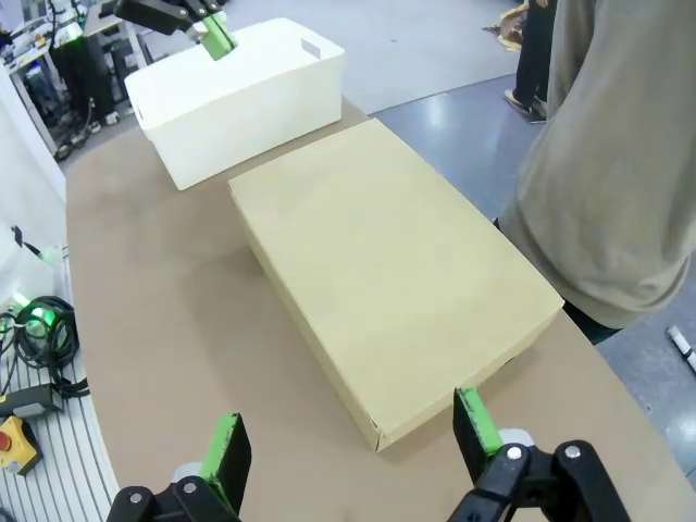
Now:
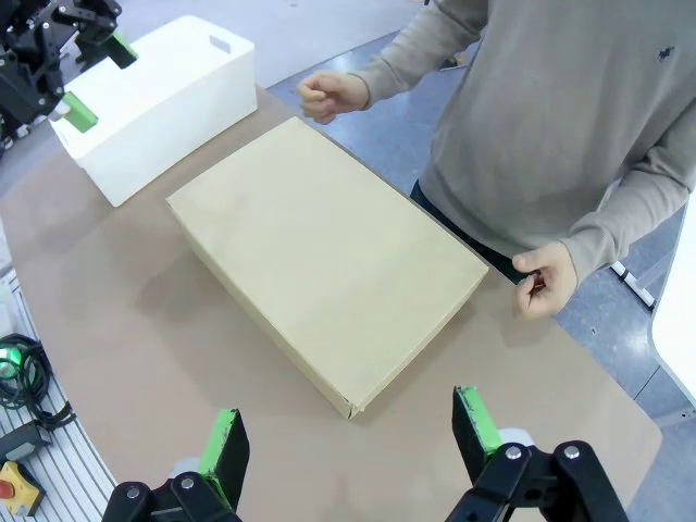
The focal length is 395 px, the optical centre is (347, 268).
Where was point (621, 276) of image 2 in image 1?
[684, 355]
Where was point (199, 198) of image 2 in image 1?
[262, 185]
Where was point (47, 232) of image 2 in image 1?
[107, 202]
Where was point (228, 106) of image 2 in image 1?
[311, 109]
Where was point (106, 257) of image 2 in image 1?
[159, 236]
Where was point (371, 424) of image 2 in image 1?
[401, 462]
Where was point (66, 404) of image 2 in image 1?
[85, 378]
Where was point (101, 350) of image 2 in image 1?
[132, 326]
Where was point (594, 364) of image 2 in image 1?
[655, 435]
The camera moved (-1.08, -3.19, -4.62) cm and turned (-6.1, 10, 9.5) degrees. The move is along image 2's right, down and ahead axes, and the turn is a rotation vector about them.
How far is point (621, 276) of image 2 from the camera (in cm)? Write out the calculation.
Match in image 1: (684, 355)
Lens distortion: too large to triangulate
Estimated depth ~ 156.4 cm
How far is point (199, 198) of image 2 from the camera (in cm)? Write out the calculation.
Match in image 1: (262, 185)
Lens distortion: too large to triangulate
Estimated depth ~ 45.4 cm
